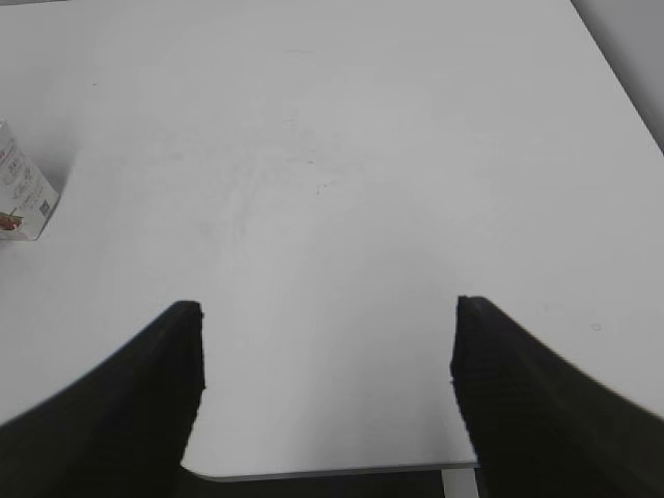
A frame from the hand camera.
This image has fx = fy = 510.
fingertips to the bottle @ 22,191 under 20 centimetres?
no

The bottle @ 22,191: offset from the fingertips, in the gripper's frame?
24.0 centimetres left / 6.8 centimetres down / 29.4 centimetres forward

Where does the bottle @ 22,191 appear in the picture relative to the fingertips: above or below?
above

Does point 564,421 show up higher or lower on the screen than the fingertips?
lower

